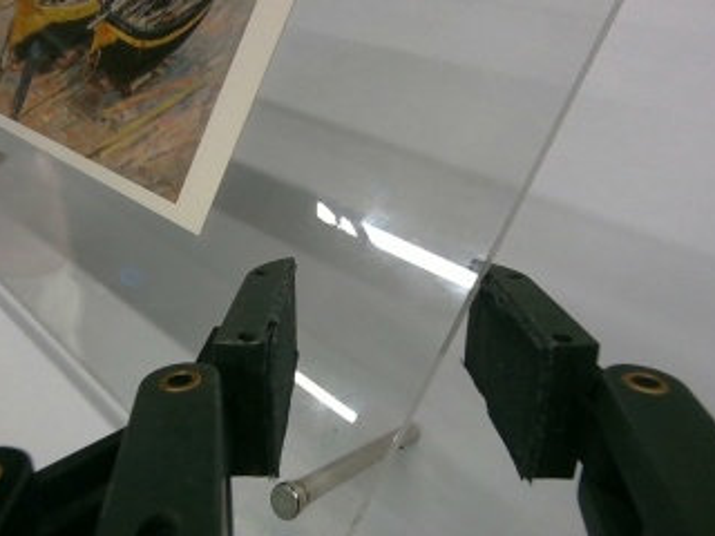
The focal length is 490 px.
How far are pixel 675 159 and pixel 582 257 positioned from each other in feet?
0.25

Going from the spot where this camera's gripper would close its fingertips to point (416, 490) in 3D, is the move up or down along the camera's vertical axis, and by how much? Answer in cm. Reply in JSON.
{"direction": "down", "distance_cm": 6.2}

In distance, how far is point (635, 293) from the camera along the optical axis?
0.18 meters

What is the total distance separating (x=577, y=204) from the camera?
0.21 meters

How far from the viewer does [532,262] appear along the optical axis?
0.653 ft

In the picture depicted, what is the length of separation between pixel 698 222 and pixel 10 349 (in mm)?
294

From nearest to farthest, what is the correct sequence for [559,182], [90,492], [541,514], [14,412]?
[90,492] < [541,514] < [14,412] < [559,182]

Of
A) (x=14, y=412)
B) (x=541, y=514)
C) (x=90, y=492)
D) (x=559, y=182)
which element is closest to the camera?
(x=90, y=492)

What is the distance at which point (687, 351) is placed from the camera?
0.17 meters

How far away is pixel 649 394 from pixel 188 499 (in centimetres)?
6.0

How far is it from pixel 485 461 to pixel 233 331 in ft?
0.36

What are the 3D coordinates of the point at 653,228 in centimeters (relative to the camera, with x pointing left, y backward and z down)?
(-12.1, -20.2, -1.6)

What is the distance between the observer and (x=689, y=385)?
6.33 inches

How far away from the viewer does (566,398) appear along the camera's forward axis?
0.07 m

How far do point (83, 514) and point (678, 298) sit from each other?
0.20m

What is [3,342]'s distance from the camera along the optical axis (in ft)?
0.68

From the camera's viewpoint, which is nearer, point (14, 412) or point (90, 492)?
point (90, 492)

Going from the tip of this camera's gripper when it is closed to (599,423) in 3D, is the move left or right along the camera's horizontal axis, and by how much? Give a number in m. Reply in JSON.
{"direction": "right", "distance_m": 0.029}

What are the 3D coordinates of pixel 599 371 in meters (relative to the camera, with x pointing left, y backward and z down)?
(-0.036, -0.072, 0.015)

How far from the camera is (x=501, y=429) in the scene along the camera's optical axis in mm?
87

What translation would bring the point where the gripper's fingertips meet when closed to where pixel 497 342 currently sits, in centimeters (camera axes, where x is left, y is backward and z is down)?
(-2.0, 2.2, 0.7)

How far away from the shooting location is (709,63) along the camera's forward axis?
26.6cm

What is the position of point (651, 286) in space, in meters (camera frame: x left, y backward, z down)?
(-0.110, -0.185, 0.007)

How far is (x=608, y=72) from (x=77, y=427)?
1.024 feet

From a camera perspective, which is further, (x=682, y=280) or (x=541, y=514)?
(x=682, y=280)

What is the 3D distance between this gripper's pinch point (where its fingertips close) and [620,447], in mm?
60

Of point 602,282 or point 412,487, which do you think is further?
point 602,282
